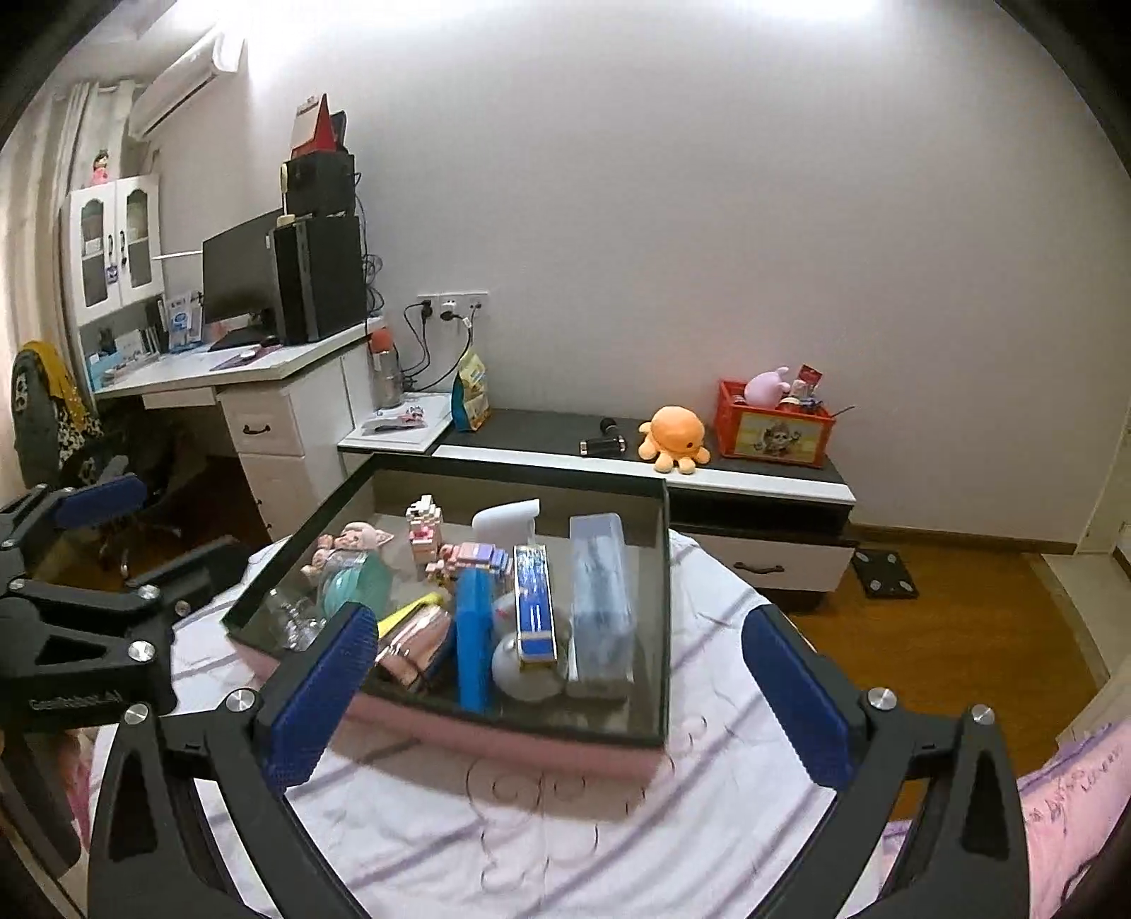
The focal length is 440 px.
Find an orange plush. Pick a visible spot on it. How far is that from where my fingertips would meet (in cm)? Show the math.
Where the fingertips would meet: pixel (559, 604), depth ≈ 12.9 cm
Orange plush: pixel (673, 435), depth ≈ 106.7 cm
Ahead = object depth - fingertip depth = 106.7 - 12.9 = 93.8 cm
Right of the fingertips ≈ 29.3 cm
Down from the fingertips ≈ -15.9 cm
Distance = sqrt(ahead^2 + right^2 + down^2) = sqrt(93.8^2 + 29.3^2 + (-15.9)^2) = 99.5 cm
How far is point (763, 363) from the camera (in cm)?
119.7
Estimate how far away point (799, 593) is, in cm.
121.9
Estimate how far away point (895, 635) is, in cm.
102.1
